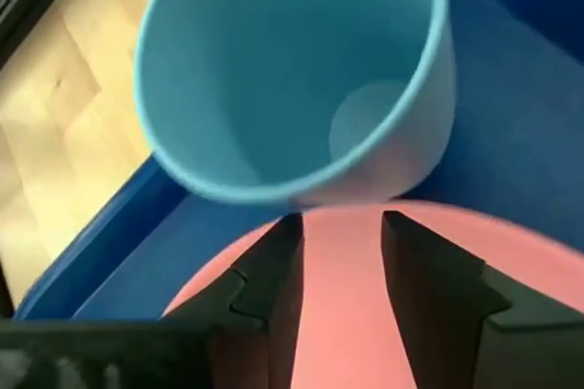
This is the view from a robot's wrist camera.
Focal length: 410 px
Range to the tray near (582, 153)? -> ~140 millimetres
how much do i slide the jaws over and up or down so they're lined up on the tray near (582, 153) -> right 83 millimetres and up 8 millimetres
